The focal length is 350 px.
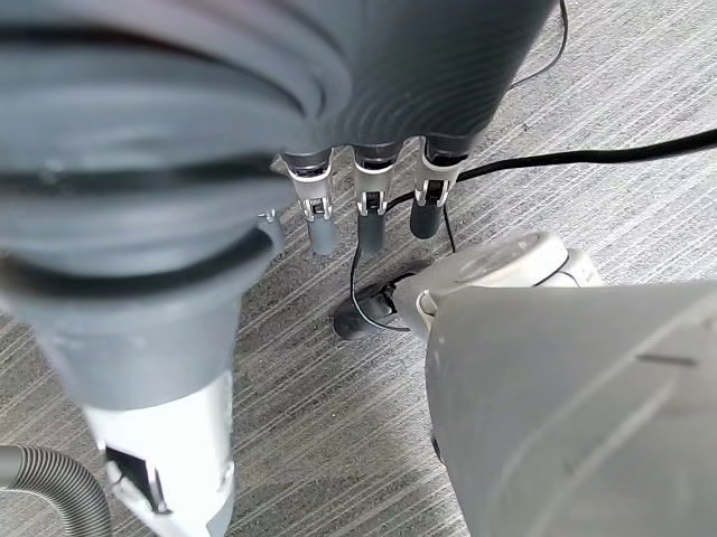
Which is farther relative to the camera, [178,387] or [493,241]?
[493,241]

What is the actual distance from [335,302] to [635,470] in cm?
50.0

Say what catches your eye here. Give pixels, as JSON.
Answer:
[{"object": "grey floor", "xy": [336, 436]}]

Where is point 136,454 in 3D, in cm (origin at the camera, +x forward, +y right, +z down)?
(6.7, -3.9, 3.2)

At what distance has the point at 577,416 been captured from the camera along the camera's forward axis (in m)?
0.110

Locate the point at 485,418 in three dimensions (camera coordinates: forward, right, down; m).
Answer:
(0.147, 0.059, 0.055)

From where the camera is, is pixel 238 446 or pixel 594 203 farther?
pixel 238 446

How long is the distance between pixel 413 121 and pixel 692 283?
4.61 inches

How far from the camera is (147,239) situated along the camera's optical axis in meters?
0.047

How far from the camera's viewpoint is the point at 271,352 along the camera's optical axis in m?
0.606

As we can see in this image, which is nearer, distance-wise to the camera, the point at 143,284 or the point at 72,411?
the point at 143,284

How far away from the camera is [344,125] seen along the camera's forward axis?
6.6 cm

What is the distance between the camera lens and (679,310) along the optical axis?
107 mm

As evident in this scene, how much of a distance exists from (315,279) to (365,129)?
51.2 cm

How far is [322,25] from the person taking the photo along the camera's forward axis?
4.5 cm

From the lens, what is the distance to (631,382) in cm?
10.3

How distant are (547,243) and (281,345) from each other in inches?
17.78

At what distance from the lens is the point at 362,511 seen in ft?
2.098
